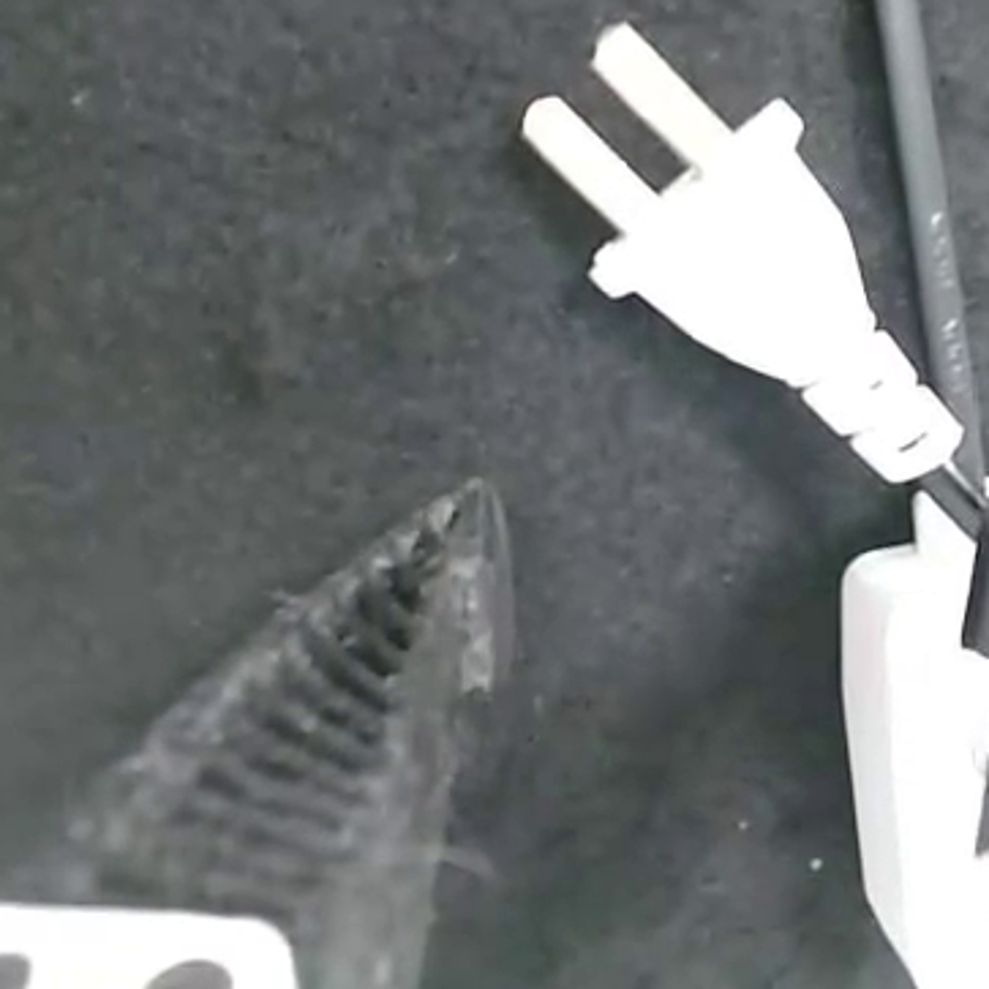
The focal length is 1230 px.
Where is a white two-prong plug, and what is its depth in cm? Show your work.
Location: (739, 254)
Edges: (657, 309), (841, 214)
Size in pixels = √((841 - 657)² + (309 - 214)²) = 207 px
True size ≈ 2.1 cm
Distance = focal length × true size / size in pixels = 1230 × 2.1 / 207 = 12.5 cm
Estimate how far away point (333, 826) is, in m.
0.086
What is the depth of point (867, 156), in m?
0.133
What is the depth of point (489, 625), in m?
0.118
